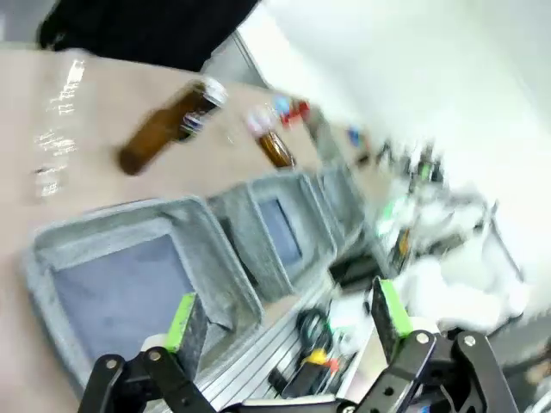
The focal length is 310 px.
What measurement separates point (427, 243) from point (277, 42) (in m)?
2.110

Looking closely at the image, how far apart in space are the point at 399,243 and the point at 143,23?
7.244 feet

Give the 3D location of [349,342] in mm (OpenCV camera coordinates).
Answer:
(252, 450, 995)

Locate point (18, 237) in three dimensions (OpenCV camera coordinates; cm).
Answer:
(-30.1, 3.1, 27.5)

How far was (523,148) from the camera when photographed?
113.23 inches

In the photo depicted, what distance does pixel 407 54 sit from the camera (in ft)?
10.733

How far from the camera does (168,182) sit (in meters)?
0.518

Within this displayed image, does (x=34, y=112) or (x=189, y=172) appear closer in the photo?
(x=34, y=112)

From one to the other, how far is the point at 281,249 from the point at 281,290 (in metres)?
0.184

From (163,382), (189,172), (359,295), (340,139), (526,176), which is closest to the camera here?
(163,382)

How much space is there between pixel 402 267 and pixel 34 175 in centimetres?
223.3

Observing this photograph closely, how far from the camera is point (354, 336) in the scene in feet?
3.240

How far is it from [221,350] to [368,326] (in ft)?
2.317

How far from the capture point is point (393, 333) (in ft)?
0.374

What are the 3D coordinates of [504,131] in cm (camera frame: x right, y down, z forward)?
(273.5, -96.3, 296.0)

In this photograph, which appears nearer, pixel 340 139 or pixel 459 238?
pixel 340 139

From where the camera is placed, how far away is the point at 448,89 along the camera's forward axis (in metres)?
3.168

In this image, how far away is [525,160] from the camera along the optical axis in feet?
9.502

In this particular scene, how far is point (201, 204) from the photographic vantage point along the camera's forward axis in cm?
45.5

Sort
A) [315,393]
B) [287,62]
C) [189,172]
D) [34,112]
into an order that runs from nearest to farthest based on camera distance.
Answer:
[34,112] < [189,172] < [315,393] < [287,62]

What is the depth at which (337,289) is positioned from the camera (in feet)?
3.856

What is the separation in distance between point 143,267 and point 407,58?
3914 mm
